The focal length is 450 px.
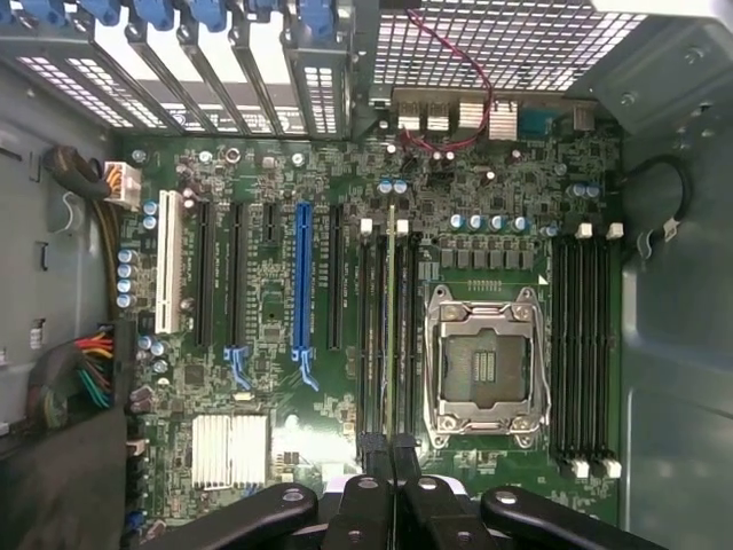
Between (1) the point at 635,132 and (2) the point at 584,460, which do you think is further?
(2) the point at 584,460

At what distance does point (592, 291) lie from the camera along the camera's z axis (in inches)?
11.52

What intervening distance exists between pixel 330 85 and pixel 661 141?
0.631 feet

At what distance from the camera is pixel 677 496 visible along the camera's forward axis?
9.64 inches

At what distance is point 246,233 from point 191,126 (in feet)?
0.235

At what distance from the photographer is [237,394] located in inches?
11.16

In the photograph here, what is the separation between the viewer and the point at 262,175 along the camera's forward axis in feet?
0.946

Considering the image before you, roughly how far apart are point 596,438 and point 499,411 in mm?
67

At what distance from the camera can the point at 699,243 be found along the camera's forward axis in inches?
9.23

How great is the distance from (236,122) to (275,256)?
0.083m

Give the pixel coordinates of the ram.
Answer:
[391,321]

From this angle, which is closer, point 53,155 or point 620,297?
point 53,155

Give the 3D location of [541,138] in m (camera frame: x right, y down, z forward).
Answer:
(0.116, -0.094, 0.296)

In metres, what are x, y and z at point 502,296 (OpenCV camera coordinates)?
(0.088, 0.010, 0.292)

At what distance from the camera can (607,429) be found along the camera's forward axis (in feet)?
0.946

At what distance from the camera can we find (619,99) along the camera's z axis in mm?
235

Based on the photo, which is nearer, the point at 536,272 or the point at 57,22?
the point at 57,22

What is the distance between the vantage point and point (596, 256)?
0.958 feet
